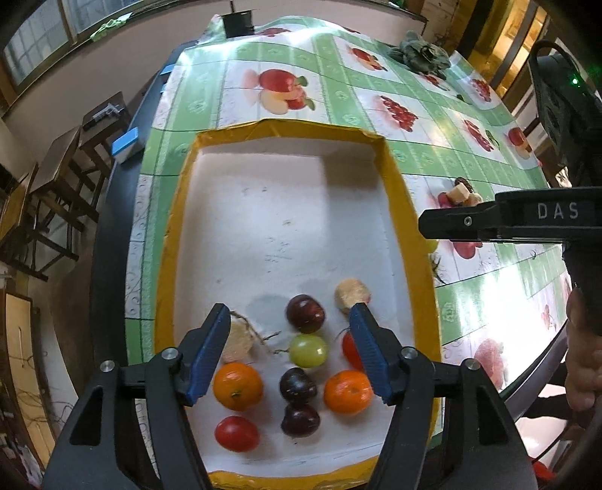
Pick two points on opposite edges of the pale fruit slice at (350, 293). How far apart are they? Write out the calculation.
Physical size ≈ 2.7 cm
Endpoints: (335, 301), (366, 286)
Size in pixels = √((366 - 335)² + (301 - 286)²) = 34 px
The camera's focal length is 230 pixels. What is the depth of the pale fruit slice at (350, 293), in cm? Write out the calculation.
Depth = focal length × physical size / size in pixels = 230 × 2.7 / 34 = 18.3 cm
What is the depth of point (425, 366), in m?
0.063
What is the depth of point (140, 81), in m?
0.808
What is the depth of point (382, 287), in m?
0.190
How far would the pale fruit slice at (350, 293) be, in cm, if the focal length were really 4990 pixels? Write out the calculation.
Depth = focal length × physical size / size in pixels = 4990 × 2.7 / 34 = 396.3 cm
